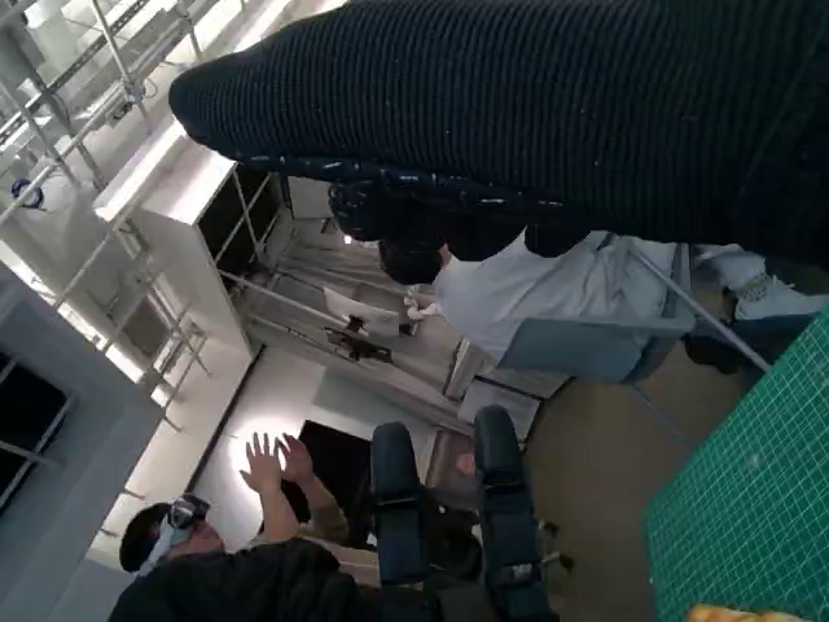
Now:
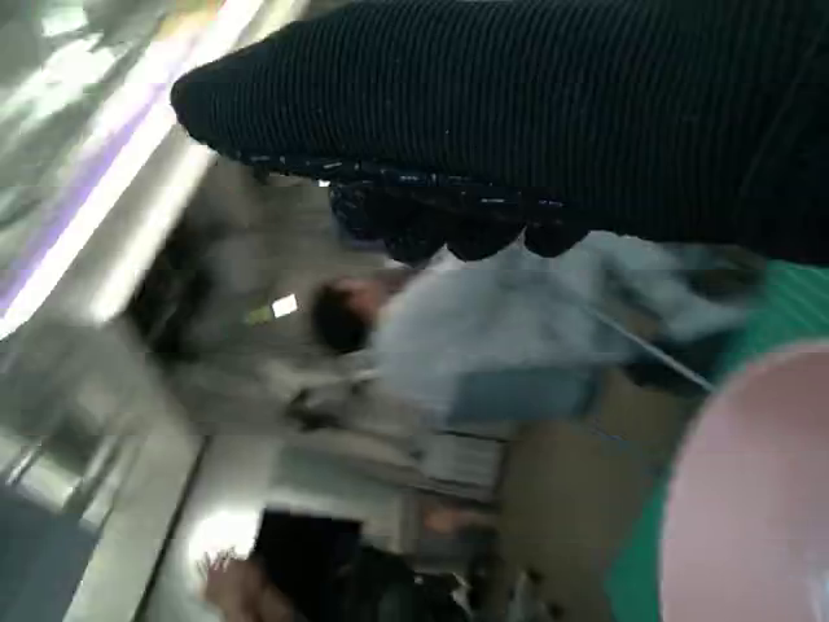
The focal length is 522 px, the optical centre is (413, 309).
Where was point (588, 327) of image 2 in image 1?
[657, 293]
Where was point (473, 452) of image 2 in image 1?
[510, 404]
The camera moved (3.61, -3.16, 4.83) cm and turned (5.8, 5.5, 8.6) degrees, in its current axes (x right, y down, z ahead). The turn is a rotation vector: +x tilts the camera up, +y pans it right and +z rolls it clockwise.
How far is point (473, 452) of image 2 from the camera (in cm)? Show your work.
Same point in image 1: (510, 404)
Lens distortion: small
With the camera's turn undone = (510, 404) rotated by (-5.8, -5.5, -8.6) degrees = (478, 446)
Parallax in y = 446 − 452 = -6 px, too small to triangulate
Depth ≈ 363.7 cm
